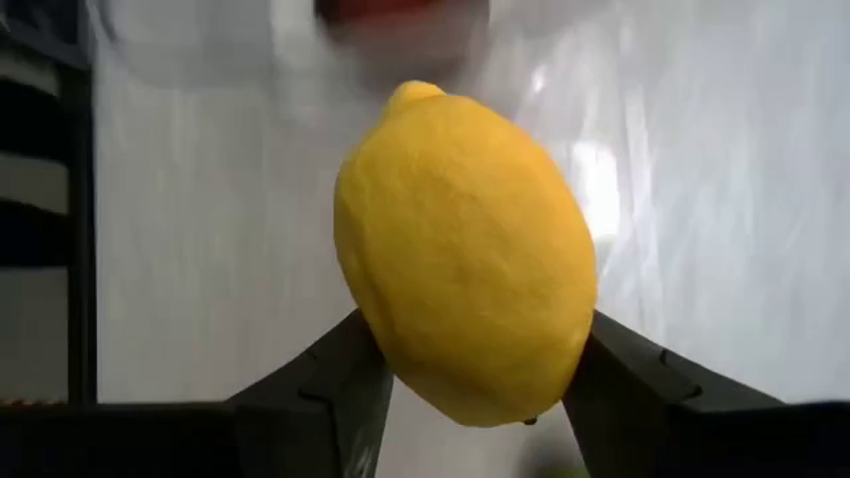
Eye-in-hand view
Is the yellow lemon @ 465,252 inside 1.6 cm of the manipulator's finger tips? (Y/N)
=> N.
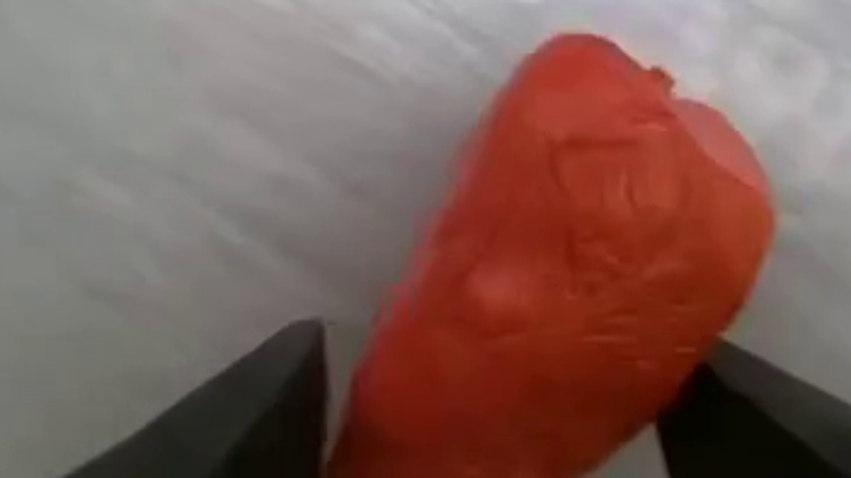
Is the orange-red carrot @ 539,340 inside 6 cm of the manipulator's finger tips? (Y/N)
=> Y.
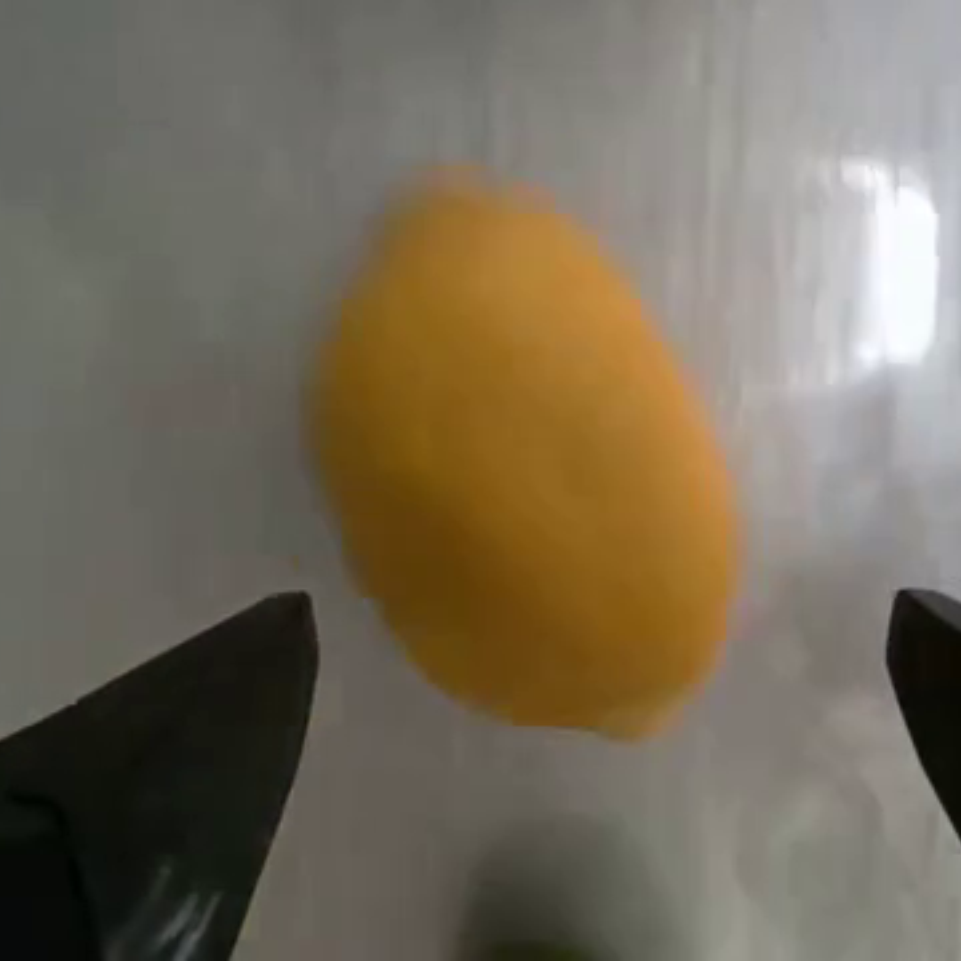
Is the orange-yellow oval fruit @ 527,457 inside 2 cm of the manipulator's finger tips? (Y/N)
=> N.
